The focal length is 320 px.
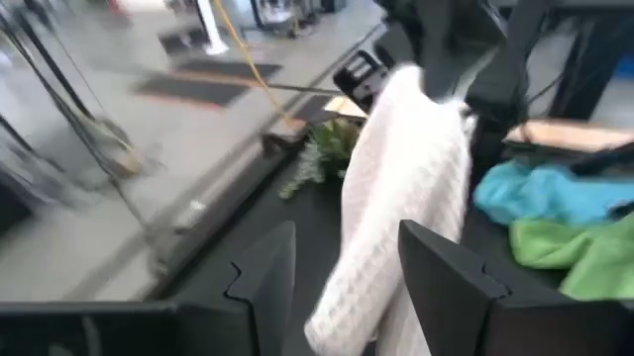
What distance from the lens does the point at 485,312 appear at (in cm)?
6.0

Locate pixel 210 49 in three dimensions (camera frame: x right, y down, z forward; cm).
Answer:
(-138.9, -167.0, 406.7)

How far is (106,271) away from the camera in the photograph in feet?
5.270

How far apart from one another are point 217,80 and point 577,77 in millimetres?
3093

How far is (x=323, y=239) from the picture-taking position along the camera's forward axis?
492 mm

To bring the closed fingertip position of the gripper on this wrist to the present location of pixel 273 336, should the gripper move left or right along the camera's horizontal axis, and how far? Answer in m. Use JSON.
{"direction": "left", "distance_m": 0.021}

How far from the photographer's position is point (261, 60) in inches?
140.54

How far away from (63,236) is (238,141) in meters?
1.200

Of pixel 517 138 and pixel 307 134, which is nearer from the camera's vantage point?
pixel 517 138

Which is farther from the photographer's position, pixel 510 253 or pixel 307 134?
pixel 307 134

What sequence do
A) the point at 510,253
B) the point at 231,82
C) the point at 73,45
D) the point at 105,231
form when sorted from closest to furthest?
the point at 510,253, the point at 105,231, the point at 231,82, the point at 73,45

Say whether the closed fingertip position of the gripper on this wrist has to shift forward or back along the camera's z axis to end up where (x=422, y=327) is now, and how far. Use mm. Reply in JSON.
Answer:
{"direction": "back", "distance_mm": 22}

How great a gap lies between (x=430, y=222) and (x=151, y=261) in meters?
1.760

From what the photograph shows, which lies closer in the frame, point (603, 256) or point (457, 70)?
point (457, 70)

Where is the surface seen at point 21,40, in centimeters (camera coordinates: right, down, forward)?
(-194.0, -91.7, 207.0)

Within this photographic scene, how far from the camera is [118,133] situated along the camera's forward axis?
2555mm

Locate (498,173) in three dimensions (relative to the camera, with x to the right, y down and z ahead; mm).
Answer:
(293, -12, 521)

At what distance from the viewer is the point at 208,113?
9.110 feet

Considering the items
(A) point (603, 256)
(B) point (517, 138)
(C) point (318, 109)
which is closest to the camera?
(A) point (603, 256)

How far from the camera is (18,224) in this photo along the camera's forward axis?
188.5 centimetres

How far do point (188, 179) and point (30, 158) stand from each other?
1.442 m

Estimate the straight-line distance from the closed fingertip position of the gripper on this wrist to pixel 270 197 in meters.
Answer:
0.489

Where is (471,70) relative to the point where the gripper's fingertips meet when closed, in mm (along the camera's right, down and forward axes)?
(84, -87, 88)

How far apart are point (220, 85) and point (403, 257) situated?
3.414m

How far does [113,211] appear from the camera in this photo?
6.432ft

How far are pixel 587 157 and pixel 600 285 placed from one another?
25.6 centimetres

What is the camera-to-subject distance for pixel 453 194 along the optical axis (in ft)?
0.522
